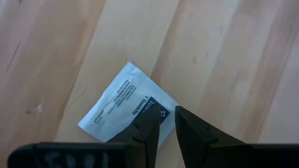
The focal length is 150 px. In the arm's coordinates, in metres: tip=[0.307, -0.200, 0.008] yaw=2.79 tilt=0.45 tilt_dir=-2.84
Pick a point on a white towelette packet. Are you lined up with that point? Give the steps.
White towelette packet: pixel (122, 107)
Going straight down, the gripper lands at: (165, 111)
Offset right in the image: about -0.030 m
Offset up in the image: about 0.005 m
Image right, in the arm's axes = (cos(yaw), sin(yaw)) = (cos(2.79), sin(2.79)) = (-0.939, 0.344)
Image up, in the arm's axes = (-sin(yaw), cos(yaw)) = (-0.344, -0.939)
Move = offset right * image right + offset up * image up = -0.030 * (-0.939, 0.344) + 0.005 * (-0.344, -0.939) = (0.026, -0.015) m
New position = tip + move = (0.307, -0.200) + (0.026, -0.015) = (0.333, -0.215) m
Length of the move = sqrt(0.026^2 + (-0.015)^2) = 0.030 m
Lined up (within 0.02 m)? 0.030 >= 0.02, so no
